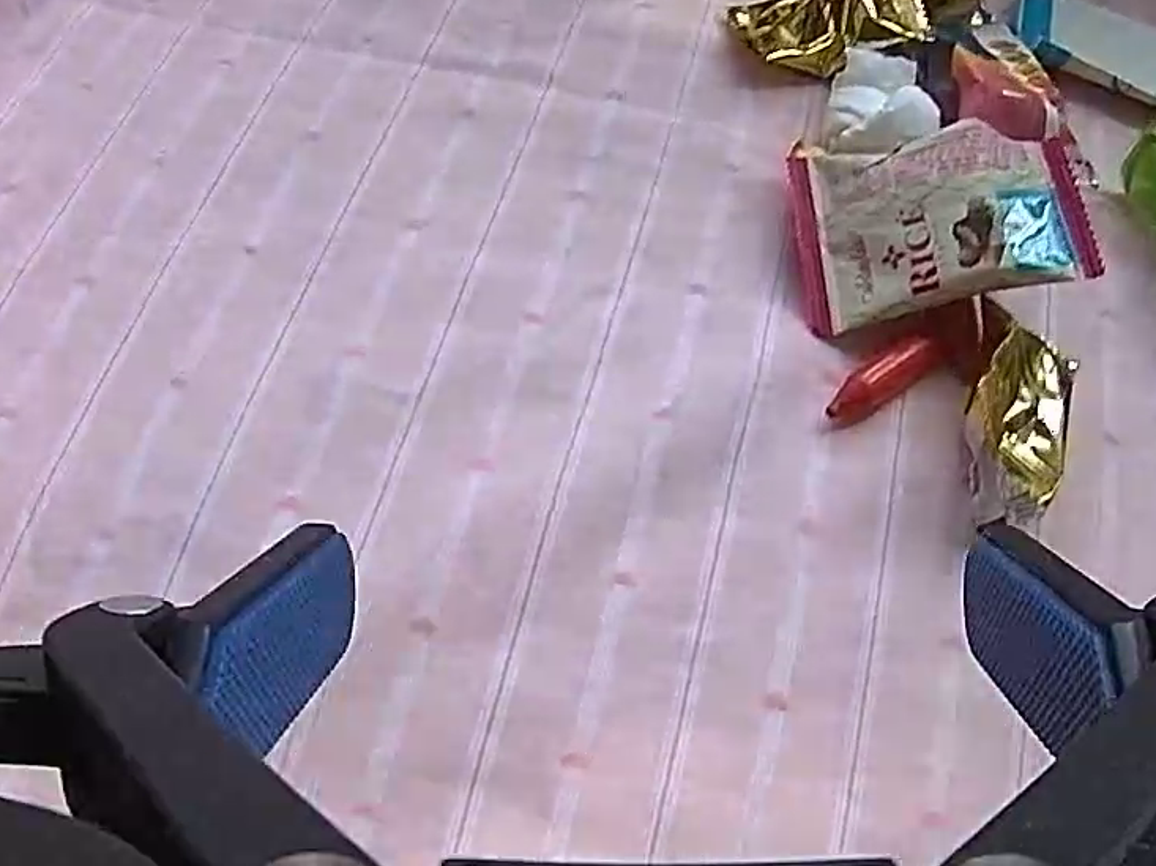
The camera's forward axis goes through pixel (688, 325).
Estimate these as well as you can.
Output the position of the gold wrapper relative to the camera: x, y, z in inches, axes x right, y down, z forward. (3.8, 1.8, 12.2)
